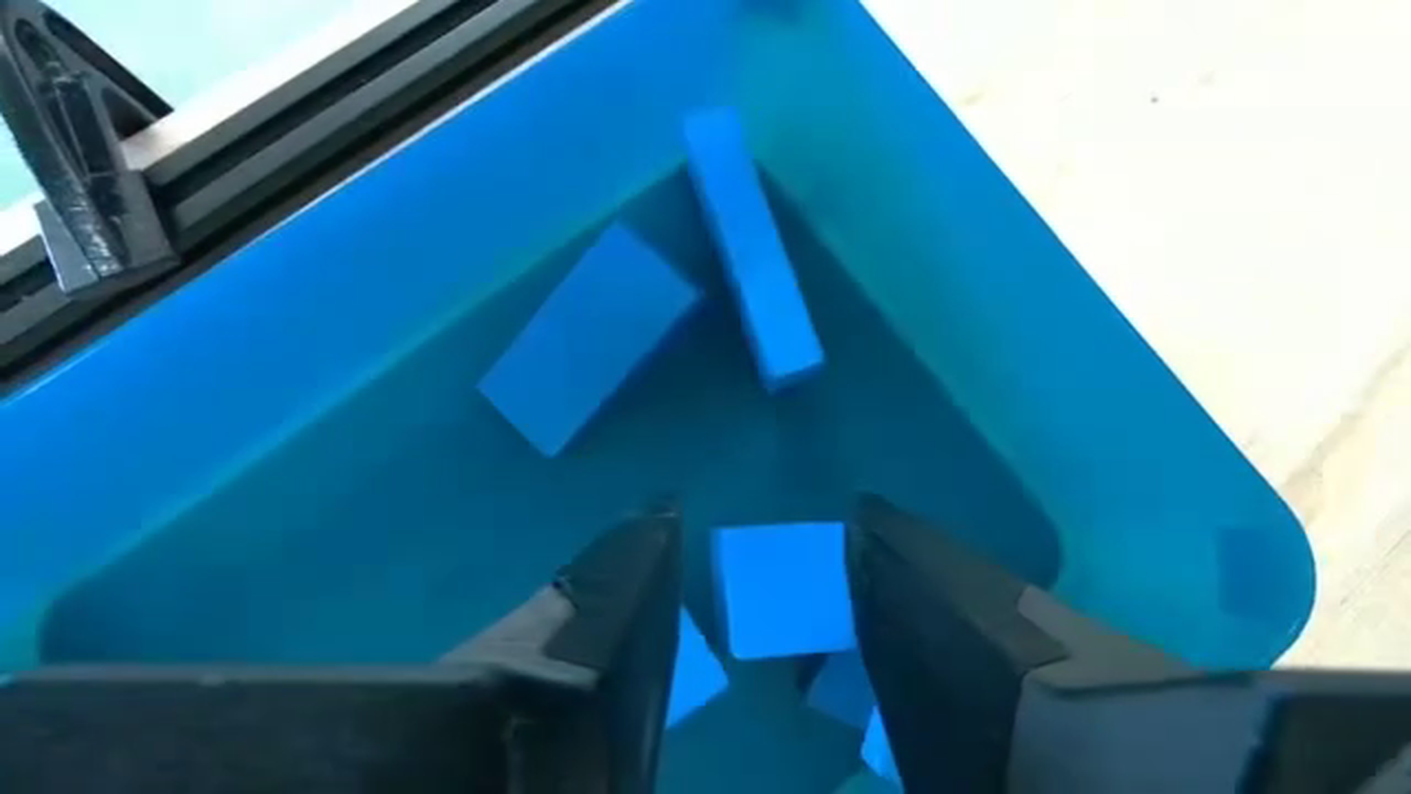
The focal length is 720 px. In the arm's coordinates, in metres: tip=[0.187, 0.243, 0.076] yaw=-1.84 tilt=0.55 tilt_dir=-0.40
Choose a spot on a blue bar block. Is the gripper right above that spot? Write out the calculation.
Blue bar block: pixel (781, 334)
Spot straight below the gripper: (728, 536)
Gap right in the image ≈ 0.014 m
Gap up in the image ≈ 0.053 m
Image right, in the arm's axes = (cos(yaw), sin(yaw)) = (cos(-1.84), sin(-1.84)) = (-0.266, -0.964)
Image up, in the arm's axes = (-sin(yaw), cos(yaw)) = (0.964, -0.266)
Move = gap right · image right + gap up · image up = 0.014 · (-0.266, -0.964) + 0.053 · (0.964, -0.266) = (0.047, -0.028) m
Goal = tip + move = (0.187, 0.243) + (0.047, -0.028) = (0.234, 0.215) m
Length of the move = √(0.047² + (-0.028)²) = 0.055 m
Lined up (within 0.02 m)? 0.055 ≥ 0.02, so no
